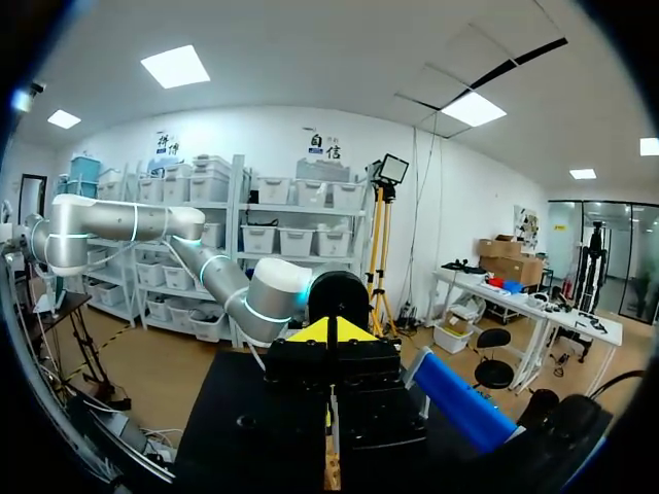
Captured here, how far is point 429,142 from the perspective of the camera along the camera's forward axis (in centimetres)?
258.0

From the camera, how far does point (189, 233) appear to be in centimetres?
51.4

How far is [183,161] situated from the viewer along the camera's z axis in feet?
6.526

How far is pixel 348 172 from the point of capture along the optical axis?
237.3 centimetres

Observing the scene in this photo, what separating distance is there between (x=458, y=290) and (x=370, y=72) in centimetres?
309.3

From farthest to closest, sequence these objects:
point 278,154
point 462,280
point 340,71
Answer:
point 278,154, point 462,280, point 340,71

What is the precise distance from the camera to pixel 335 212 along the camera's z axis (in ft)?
6.012

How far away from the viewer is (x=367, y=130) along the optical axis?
7.856 ft

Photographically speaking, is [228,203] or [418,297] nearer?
[228,203]

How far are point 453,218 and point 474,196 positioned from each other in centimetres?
60.7

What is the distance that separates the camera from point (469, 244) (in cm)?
286.4

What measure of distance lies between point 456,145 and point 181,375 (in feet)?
14.020

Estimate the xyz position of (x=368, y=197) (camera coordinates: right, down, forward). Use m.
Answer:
(0.312, -0.397, 1.945)

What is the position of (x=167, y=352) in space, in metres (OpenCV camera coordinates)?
(-1.552, 1.044, 1.369)

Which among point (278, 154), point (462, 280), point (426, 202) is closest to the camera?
point (462, 280)

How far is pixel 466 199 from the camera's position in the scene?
2790mm

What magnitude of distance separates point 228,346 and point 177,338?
597mm

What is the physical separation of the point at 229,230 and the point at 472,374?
258.0 centimetres

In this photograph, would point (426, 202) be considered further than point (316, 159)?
Yes

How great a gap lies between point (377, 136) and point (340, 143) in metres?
0.494

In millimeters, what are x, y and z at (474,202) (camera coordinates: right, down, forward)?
(2172, -593, 2826)

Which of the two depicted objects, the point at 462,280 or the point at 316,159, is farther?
the point at 316,159

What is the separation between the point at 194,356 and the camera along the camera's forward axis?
1459 millimetres
